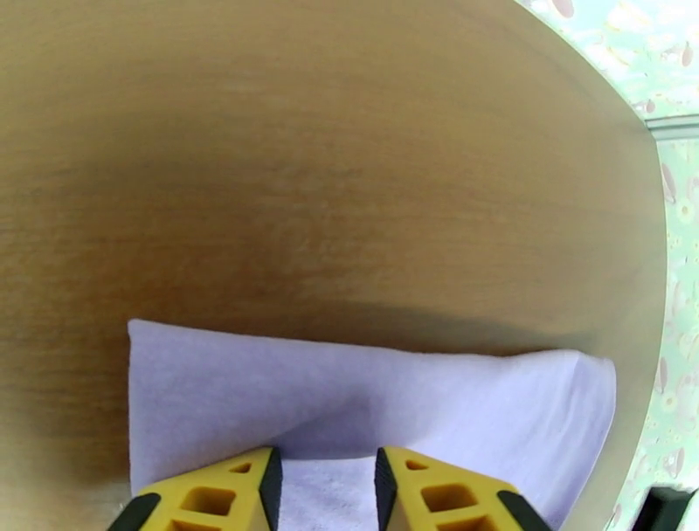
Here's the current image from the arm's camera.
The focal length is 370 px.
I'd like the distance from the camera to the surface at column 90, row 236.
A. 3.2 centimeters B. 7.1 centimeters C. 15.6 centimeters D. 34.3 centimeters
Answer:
B
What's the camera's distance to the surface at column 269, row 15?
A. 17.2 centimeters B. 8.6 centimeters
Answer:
B
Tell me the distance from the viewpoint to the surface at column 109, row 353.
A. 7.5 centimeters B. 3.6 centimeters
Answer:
A
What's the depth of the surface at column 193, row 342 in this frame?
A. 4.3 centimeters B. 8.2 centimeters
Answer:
B
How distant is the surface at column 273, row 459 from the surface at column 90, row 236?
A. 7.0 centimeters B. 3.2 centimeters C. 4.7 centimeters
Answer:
A
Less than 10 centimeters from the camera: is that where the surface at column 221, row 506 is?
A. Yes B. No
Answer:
A
